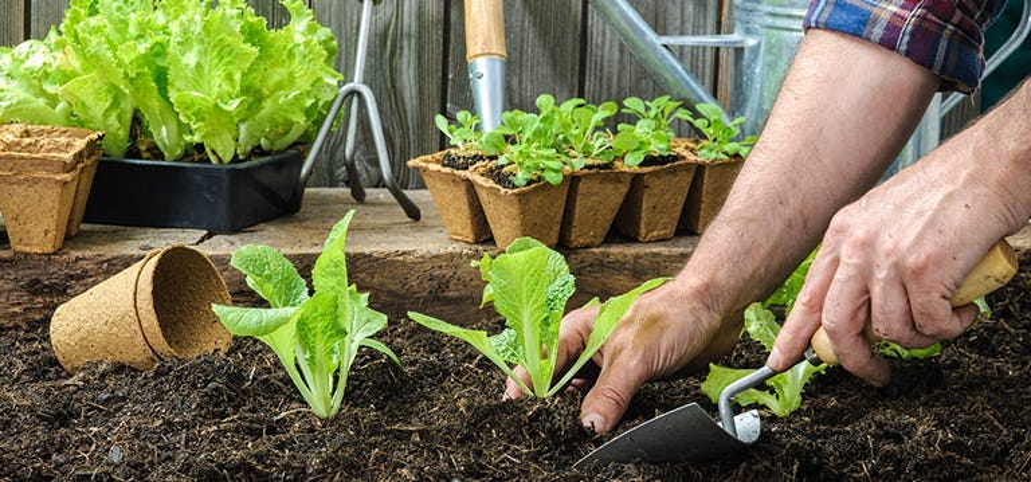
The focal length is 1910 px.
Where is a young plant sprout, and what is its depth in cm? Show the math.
Pixel: (532, 313)
Edges: (408, 313), (661, 283)
Size in the image = √((661 - 408)² + (313 - 283)²) = 255 px
Physical size ≈ 14.0 cm
Distance from the camera = focal length · physical size / size in the image = 1910 · 14.0 / 255 = 104.9 cm
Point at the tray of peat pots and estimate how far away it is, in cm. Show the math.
Pixel: (552, 175)
Edges: (504, 247), (606, 102)
Size in the image = √((606 - 504)² + (247 - 102)²) = 177 px
Physical size ≈ 11.9 cm
Distance from the camera = focal length · physical size / size in the image = 1910 · 11.9 / 177 = 128.4 cm
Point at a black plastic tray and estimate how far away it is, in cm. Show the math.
Pixel: (196, 194)
Edges: (91, 196), (304, 188)
Size in the image = √((304 - 91)² + (196 - 188)²) = 213 px
Physical size ≈ 14.8 cm
Distance from the camera = focal length · physical size / size in the image = 1910 · 14.8 / 213 = 132.7 cm
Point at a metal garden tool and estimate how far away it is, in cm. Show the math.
Pixel: (743, 428)
Edges: (573, 465), (1016, 263)
Size in the image = √((1016 - 573)² + (465 - 263)²) = 487 px
Physical size ≈ 25.3 cm
Distance from the camera = focal length · physical size / size in the image = 1910 · 25.3 / 487 = 99.2 cm
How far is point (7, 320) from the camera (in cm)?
126.0
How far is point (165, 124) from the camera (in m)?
1.330
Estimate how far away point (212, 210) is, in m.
1.326
